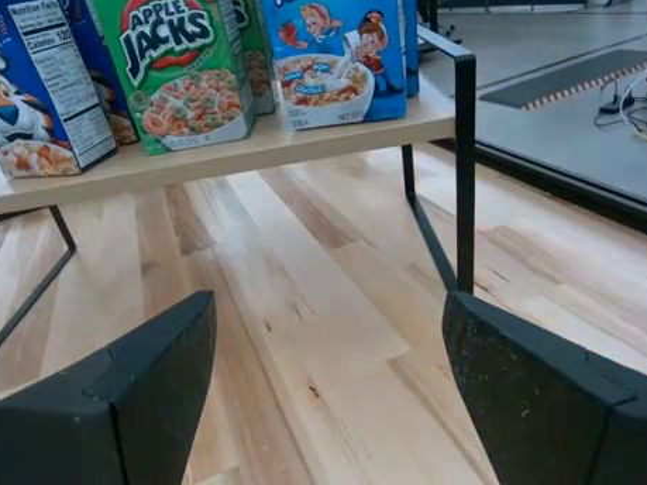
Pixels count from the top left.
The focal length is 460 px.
<question>How big is the sideways gap from the hand to the green cereal carton near (167,14), and which way? Measure in cm. No need to be exact.</question>
<answer>Left by 8cm.</answer>
<question>Tell me how much farther the gripper must advance to line up with the green cereal carton near (167,14). Measure in cm. No need to be exact.</question>
<answer>20cm.</answer>
